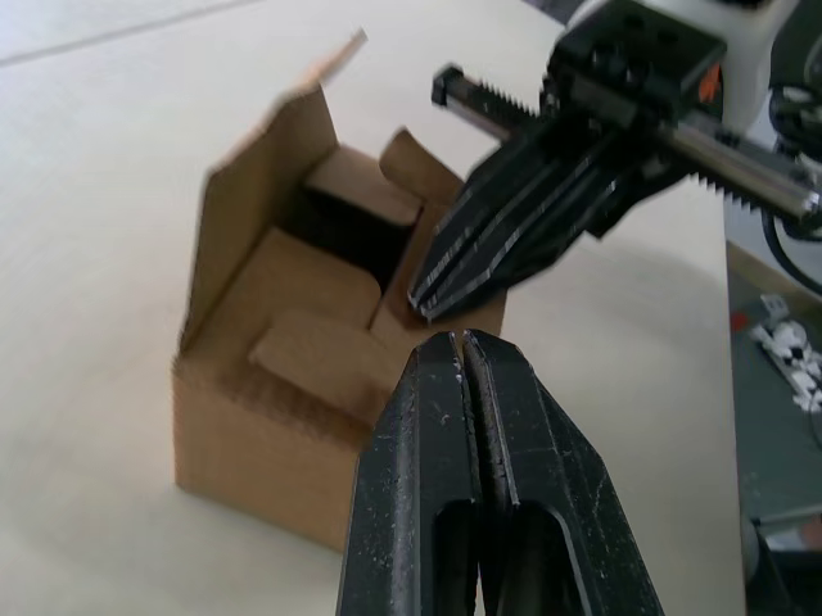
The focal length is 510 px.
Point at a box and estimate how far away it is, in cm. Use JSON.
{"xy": [301, 330], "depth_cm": 10.9}
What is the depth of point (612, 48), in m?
0.128
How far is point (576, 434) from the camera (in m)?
0.065
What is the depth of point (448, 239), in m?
0.122
